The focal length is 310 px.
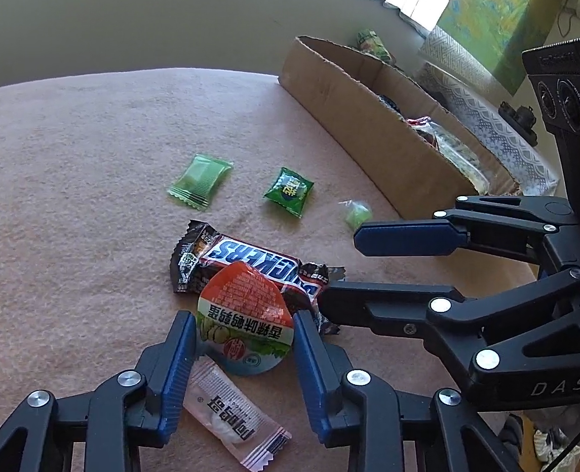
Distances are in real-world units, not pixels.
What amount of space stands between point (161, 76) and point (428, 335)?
0.979 feet

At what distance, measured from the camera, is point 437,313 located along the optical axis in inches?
3.54

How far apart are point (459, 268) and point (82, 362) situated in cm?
25.8

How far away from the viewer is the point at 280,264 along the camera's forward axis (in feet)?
0.447

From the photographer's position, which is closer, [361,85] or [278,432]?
[278,432]

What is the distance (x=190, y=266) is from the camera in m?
0.131

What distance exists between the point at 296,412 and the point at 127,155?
0.174 metres

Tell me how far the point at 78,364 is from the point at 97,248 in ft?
0.192

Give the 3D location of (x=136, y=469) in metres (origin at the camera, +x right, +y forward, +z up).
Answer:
(-0.032, 0.049, -0.053)

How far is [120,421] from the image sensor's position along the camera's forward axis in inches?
2.18

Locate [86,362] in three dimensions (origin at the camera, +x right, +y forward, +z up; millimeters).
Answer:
(-76, 94, -49)

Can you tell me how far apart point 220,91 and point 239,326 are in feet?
0.772

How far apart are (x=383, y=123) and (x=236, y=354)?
0.196 m

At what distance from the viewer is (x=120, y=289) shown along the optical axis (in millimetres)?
121

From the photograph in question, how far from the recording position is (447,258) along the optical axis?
0.228m

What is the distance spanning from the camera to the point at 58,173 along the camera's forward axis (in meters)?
0.143

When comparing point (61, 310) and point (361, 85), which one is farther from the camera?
point (361, 85)

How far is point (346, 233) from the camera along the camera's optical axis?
20.0 centimetres

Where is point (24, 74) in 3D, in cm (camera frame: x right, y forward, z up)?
(-52.3, 39.4, 33.9)

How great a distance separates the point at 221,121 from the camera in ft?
0.764

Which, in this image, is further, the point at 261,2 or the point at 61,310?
the point at 261,2

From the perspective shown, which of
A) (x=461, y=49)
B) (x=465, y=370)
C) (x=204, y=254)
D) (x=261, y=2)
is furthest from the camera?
(x=461, y=49)

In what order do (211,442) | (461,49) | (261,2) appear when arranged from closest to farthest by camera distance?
(211,442) → (261,2) → (461,49)
